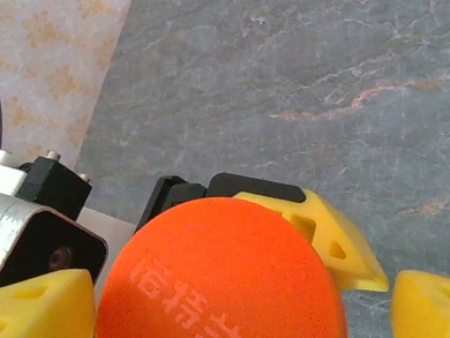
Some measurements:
How far must the arm move sideways so the gripper is aligned with the orange cap? Reply in plain English. Answer: With respect to the gripper tips, the lateral displacement of the orange cap is 0.5 cm to the left.
